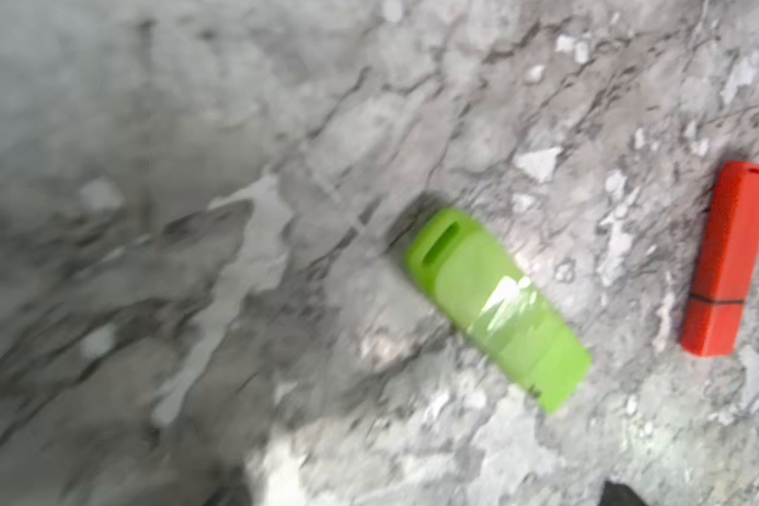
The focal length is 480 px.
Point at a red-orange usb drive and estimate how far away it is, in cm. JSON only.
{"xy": [741, 199], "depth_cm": 13.5}
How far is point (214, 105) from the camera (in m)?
0.081
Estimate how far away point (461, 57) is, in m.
0.098
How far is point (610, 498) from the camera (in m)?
0.089
